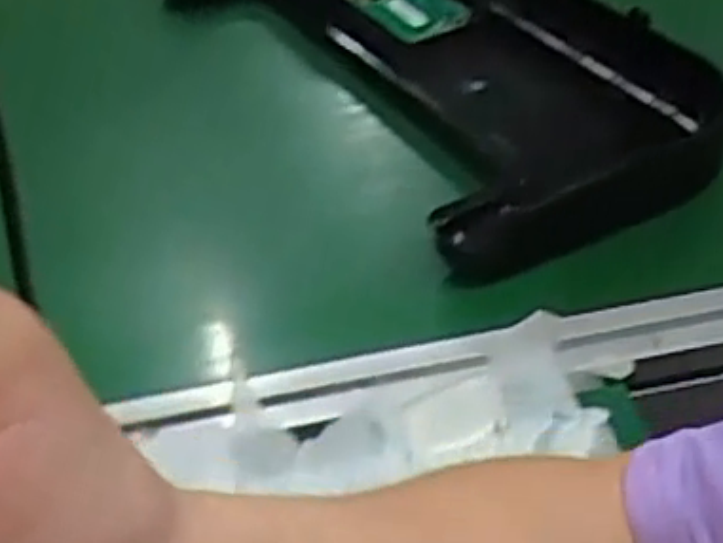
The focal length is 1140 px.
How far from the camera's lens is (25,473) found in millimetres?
155

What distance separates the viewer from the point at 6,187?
42.9 centimetres

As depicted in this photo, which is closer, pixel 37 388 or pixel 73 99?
pixel 37 388

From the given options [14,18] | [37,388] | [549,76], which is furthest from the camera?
[14,18]

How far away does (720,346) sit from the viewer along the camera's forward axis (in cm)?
53.6

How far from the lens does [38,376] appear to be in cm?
15.5

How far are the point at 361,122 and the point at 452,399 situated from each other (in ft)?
0.979

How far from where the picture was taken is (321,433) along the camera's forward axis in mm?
509

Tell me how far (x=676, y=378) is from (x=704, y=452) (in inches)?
8.39

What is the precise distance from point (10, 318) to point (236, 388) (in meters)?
0.401

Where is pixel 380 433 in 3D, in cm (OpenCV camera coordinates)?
(0.8, 7.1, 49.9)

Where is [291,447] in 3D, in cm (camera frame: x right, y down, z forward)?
(-3.1, 7.8, 50.9)

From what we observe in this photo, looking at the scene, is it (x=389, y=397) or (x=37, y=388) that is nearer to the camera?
(x=37, y=388)

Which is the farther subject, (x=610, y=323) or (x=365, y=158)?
(x=365, y=158)

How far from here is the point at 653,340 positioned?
21.17 inches

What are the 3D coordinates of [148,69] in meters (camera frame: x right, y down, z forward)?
(-0.161, -0.153, 0.893)

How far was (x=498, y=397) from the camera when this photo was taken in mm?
512

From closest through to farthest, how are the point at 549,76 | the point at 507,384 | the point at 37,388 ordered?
the point at 37,388 → the point at 507,384 → the point at 549,76

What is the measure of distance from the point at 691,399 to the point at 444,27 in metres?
0.354

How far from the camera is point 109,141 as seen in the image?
973 millimetres

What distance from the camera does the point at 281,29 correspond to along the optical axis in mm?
822

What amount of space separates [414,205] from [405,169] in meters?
0.025

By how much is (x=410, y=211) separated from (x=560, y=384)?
0.776 ft
